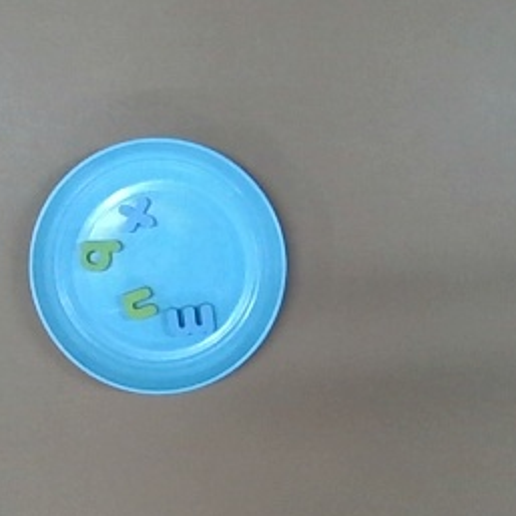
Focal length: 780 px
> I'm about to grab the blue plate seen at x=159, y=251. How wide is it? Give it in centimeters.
The blue plate seen at x=159, y=251: about 19.9 centimeters.
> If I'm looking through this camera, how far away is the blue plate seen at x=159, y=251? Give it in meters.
The depth is 0.623 meters.
